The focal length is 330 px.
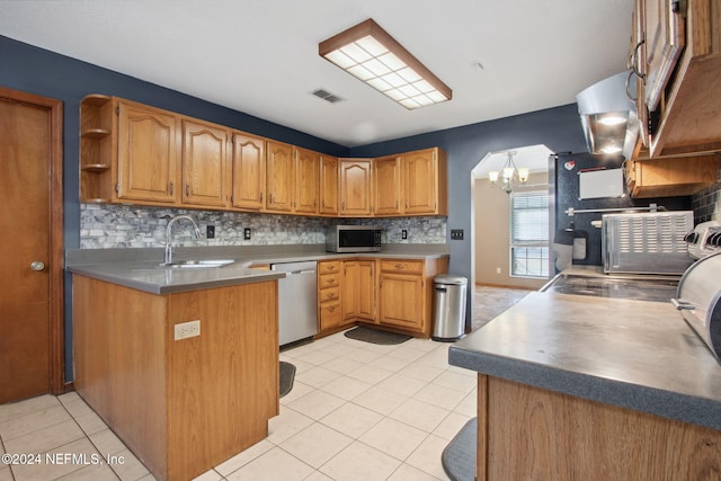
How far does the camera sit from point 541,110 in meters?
3.41

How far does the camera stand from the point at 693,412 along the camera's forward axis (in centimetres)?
50

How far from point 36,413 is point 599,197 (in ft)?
13.7

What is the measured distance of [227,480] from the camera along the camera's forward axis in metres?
1.53

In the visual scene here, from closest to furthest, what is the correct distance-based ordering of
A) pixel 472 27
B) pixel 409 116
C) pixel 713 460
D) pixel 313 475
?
pixel 713 460
pixel 313 475
pixel 472 27
pixel 409 116

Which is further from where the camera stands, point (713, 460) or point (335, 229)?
point (335, 229)

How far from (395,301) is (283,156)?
6.68 feet

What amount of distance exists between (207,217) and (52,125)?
1.28m

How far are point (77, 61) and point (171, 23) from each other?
104 centimetres

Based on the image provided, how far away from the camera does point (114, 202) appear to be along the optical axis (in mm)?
2441

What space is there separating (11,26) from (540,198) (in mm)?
7643

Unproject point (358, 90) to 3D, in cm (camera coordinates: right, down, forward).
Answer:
(-2, -134, 298)

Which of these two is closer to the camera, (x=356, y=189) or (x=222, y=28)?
(x=222, y=28)

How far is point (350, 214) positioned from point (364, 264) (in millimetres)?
712

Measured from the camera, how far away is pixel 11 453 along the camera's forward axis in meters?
1.72

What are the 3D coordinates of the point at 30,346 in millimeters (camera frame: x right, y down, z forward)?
(-2307, 741, 2330)

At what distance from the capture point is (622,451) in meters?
0.59

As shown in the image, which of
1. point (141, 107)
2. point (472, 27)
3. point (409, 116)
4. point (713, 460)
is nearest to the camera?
point (713, 460)

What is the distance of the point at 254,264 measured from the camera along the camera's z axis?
2.96 meters

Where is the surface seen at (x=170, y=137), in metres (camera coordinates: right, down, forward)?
(-1.55, -0.83, 2.71)

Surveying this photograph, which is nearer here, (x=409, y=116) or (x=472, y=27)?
(x=472, y=27)

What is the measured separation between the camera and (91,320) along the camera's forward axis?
7.00 feet

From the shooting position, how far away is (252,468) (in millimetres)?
1610
